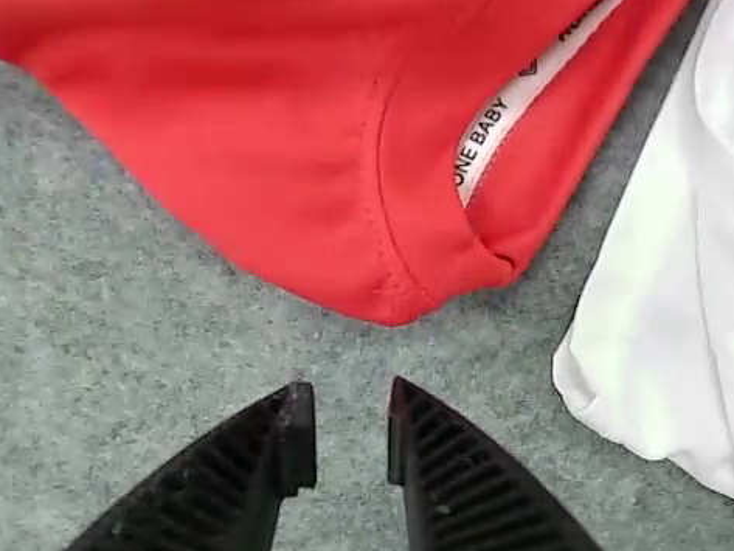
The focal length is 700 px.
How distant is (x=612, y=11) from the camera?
0.525 ft

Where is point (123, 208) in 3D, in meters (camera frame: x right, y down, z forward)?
(-0.066, -0.018, 0.188)

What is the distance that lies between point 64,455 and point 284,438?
11.5 centimetres

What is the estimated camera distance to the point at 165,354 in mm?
195

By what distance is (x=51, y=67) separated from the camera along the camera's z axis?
0.16 meters

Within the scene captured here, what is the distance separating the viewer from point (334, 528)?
0.21 meters

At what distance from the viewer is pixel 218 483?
10.2 cm

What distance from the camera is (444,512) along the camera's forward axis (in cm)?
9.6

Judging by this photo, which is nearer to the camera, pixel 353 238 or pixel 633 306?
pixel 353 238

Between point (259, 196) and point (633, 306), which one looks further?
point (633, 306)

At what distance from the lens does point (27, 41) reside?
153 mm

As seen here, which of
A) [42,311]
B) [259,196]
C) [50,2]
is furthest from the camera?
[42,311]

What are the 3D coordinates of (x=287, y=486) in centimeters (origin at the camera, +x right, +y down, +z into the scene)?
(-1.3, 3.5, 11.7)

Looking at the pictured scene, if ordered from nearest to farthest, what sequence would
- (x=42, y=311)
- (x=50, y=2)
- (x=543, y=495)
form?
(x=543, y=495)
(x=50, y=2)
(x=42, y=311)

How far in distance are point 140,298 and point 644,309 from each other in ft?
0.45

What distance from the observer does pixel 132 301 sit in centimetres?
19.2

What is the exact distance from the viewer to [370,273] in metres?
0.17

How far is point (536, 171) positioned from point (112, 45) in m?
0.10

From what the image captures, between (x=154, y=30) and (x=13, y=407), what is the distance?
117 millimetres

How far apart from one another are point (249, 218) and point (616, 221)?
95 mm

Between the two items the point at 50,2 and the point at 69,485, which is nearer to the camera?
the point at 50,2

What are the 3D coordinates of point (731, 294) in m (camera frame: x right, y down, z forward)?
(0.097, 0.005, 0.193)
